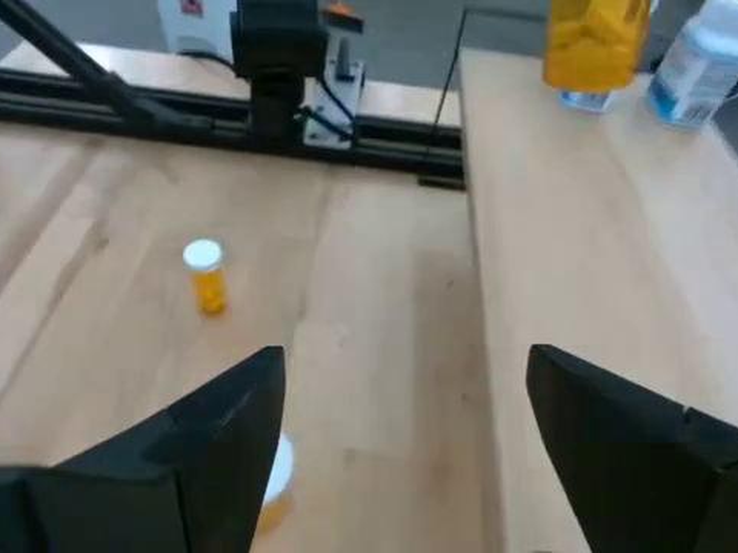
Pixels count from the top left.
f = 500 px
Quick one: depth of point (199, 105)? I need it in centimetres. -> 55.0 centimetres
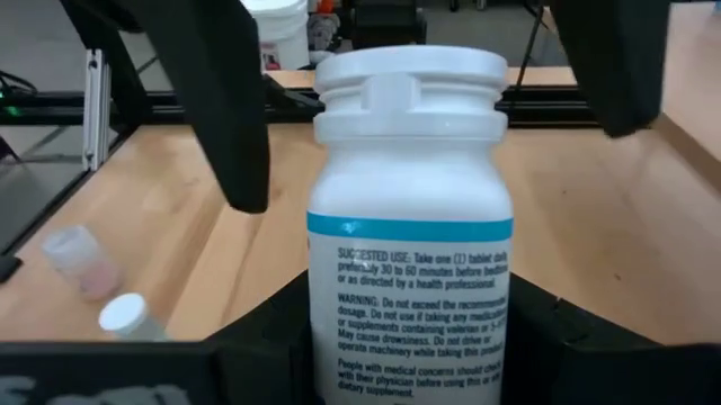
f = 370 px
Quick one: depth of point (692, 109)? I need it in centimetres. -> 21.3 centimetres
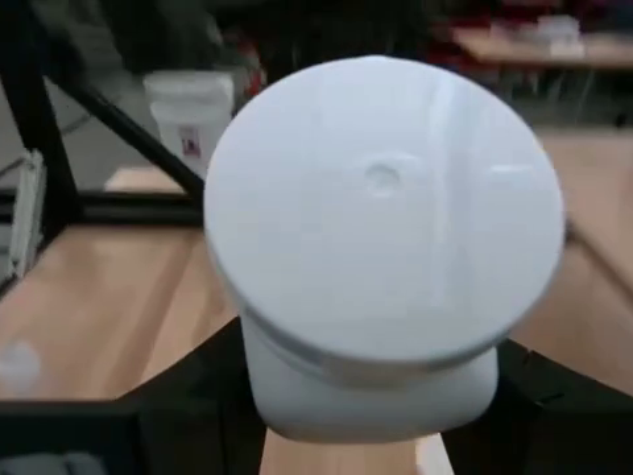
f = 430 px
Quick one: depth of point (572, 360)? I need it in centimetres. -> 39.5 centimetres
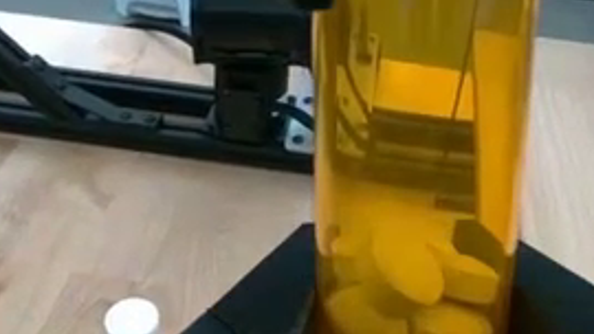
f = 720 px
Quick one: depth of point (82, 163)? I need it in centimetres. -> 54.6 centimetres
